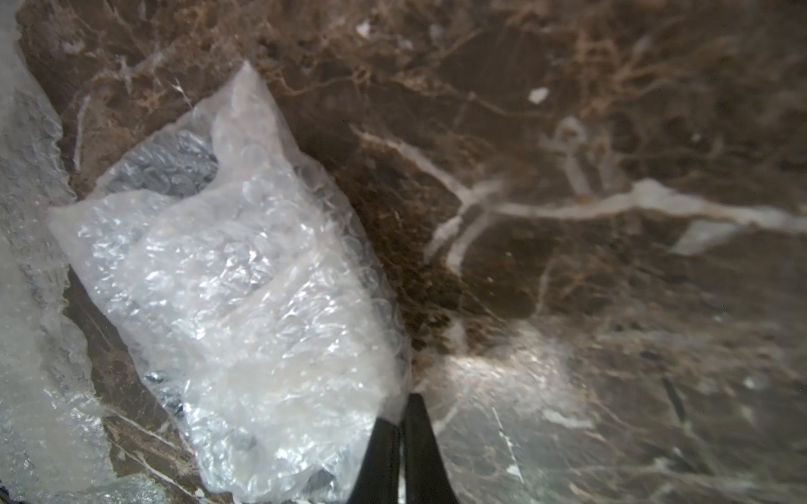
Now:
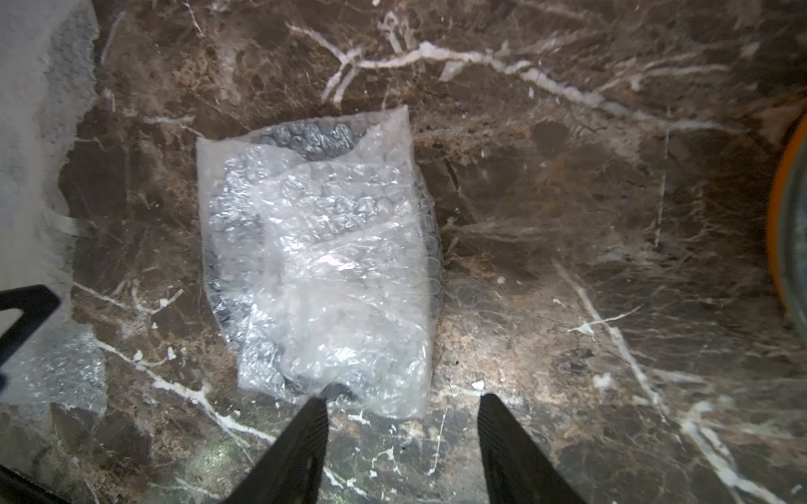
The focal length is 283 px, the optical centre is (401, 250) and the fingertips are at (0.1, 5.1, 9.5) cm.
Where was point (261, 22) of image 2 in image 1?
[306, 123]
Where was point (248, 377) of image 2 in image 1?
out of view
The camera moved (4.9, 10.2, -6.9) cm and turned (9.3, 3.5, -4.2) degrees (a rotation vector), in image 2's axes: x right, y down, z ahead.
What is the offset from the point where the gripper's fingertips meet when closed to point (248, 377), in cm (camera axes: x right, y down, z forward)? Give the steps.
In image 1: out of view, so can't triangulate
Estimated depth: about 17.0 cm
Right of the camera: about -9.2 cm
Down from the camera: about 7.2 cm
Offset = (right, down, depth) - fingertips = (-9.2, 7.2, 17.0) - (0.1, 5.1, 9.5) = (-9.3, 2.1, 7.5) cm
Would closing now pinch that exact spot? no
